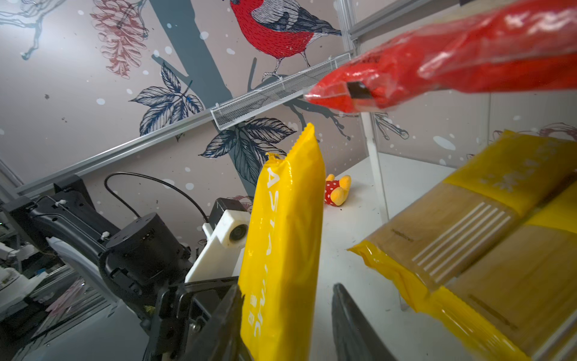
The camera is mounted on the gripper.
Question: A horizontal scan of the image sees the yellow pack seen at (279, 271) before the red pack seen at (508, 49). At which edge, right or left, does the scan finish?
Answer: Right.

Question: Which way would a fan aimed from the red pack seen at (508, 49) at the yellow pack seen at (279, 271) push the air, left or right as seen by the camera?
Answer: Left.

